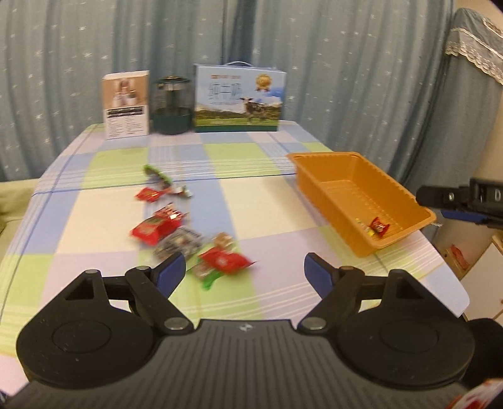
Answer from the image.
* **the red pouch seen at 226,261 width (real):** 2.6 centimeters.
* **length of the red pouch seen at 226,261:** 6.2 centimeters.
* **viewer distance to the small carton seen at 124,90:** 54.1 centimeters.
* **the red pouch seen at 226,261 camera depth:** 28.7 centimeters.
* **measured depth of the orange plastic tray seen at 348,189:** 51.5 centimeters.
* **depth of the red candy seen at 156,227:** 31.0 centimeters.
